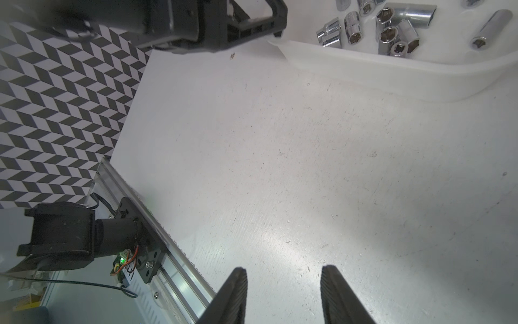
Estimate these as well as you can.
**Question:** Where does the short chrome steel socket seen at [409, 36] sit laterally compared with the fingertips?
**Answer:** right 0.136 m

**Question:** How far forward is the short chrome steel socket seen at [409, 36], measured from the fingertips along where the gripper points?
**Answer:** 0.156 m

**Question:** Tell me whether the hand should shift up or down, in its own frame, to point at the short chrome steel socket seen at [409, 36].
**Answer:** up

